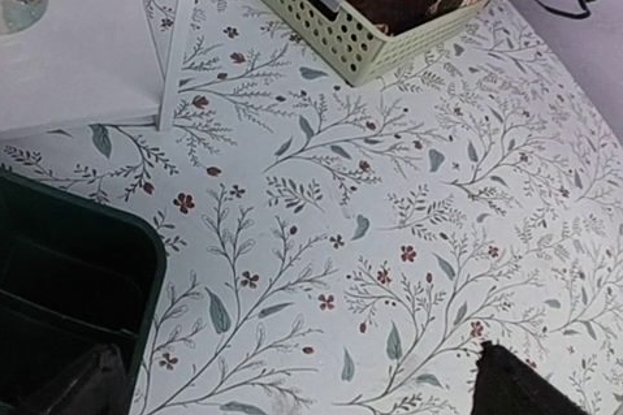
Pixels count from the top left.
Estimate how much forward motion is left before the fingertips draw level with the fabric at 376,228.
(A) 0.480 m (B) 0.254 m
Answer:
B
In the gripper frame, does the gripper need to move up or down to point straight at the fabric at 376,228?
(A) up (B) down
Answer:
B
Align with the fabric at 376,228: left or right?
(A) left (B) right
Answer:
B
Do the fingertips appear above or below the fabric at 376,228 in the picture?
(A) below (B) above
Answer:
A
